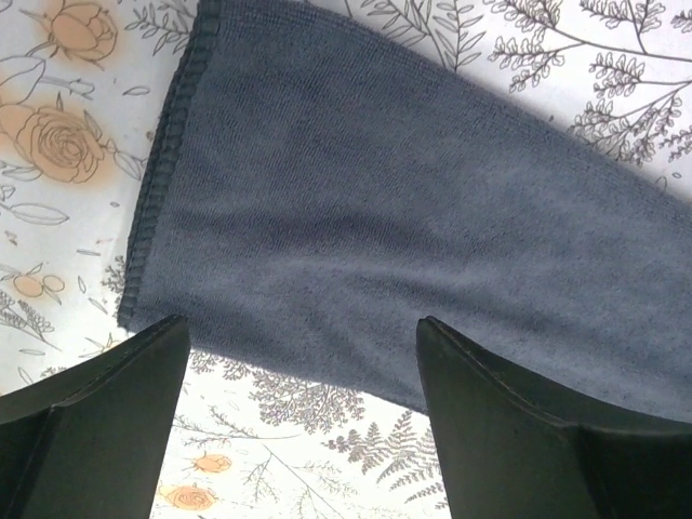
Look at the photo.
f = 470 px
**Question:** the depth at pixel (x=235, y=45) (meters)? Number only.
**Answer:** 0.141

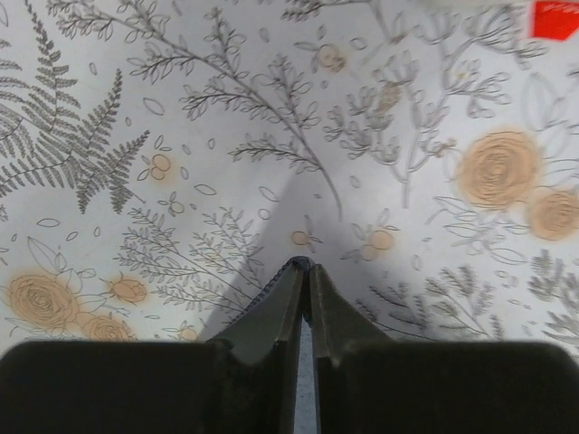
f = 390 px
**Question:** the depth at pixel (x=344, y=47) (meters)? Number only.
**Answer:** 0.163

